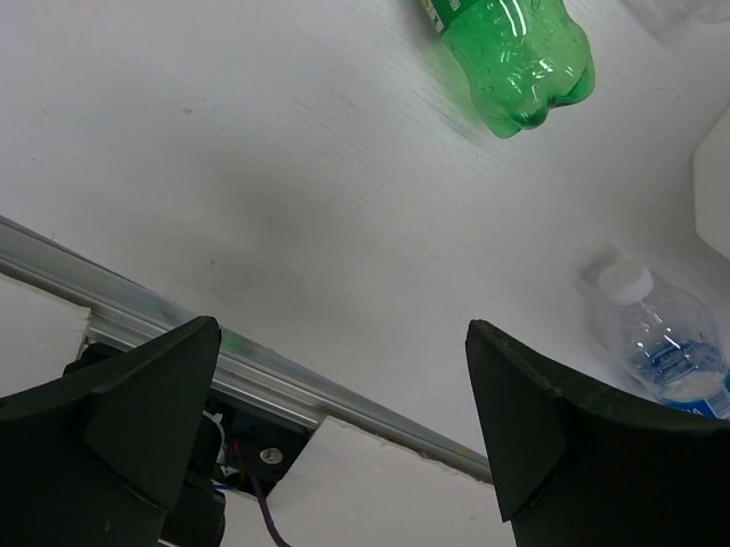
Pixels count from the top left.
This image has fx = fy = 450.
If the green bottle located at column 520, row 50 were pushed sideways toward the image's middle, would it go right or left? Left.
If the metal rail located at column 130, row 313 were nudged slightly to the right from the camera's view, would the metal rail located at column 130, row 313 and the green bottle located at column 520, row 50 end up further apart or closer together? Closer together.
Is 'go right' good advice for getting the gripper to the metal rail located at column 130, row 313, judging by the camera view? No.
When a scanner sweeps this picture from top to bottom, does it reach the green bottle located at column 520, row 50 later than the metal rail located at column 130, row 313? No.
